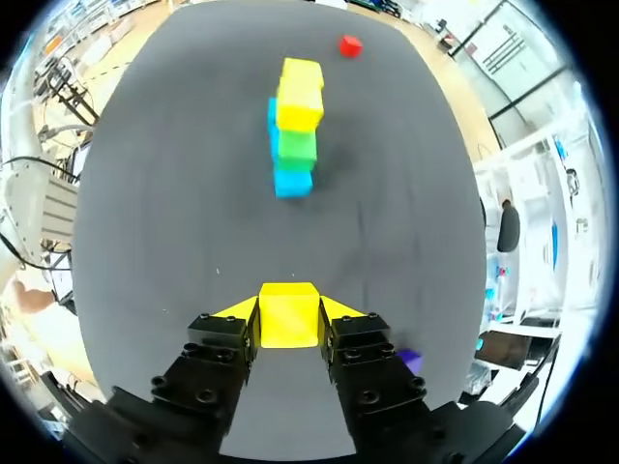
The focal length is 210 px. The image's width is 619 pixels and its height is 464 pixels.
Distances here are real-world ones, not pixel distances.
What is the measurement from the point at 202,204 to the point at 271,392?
0.722 ft

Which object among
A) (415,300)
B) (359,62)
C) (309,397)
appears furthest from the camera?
(359,62)

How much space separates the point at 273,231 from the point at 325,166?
0.091 meters

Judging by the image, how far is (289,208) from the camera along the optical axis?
20.4cm

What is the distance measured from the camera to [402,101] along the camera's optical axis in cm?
26.5

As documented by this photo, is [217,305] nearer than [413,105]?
Yes

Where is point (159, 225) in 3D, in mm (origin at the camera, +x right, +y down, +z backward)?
(-142, 0, -177)

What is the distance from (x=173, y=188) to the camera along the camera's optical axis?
0.185 m

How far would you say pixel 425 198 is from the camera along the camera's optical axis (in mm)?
240

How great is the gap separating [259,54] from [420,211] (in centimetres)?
33.1

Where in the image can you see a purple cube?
(409,362)

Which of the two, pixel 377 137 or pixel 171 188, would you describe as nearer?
pixel 171 188

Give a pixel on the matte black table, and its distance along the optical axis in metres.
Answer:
(174, 192), 0.185 metres

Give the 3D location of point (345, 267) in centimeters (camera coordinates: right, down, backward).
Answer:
(5.1, 4.4, -20.6)

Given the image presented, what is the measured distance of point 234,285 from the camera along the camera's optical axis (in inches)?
7.25

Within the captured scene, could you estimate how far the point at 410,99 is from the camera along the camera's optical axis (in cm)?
27.1

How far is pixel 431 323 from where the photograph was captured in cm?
21.7

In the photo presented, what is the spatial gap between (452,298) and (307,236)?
0.248 meters

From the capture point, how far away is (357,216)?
216 millimetres
